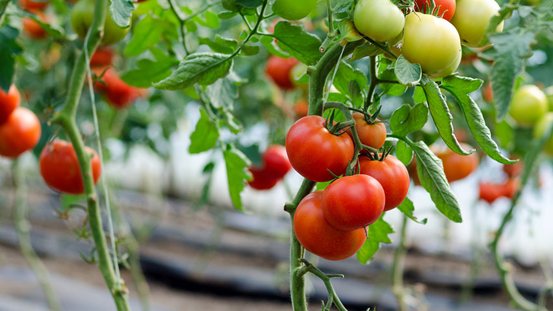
<question>Work out how long the ripe red tomato at (323, 231) is. Give it in centimetres.</question>
<answer>7.8</answer>
<question>how far the cluster of red tomatoes at (347, 192) from the ripe red tomato at (323, 231)
Give it in centimetres.</question>
<answer>6.1</answer>
<question>The cluster of red tomatoes at (347, 192) less wide than 6 centimetres? Reply YES or NO.</question>
<answer>NO</answer>
<question>check: width of the unripe green tomato at (430, 43) < 16 centimetres? Reply YES or NO.</question>
<answer>YES</answer>
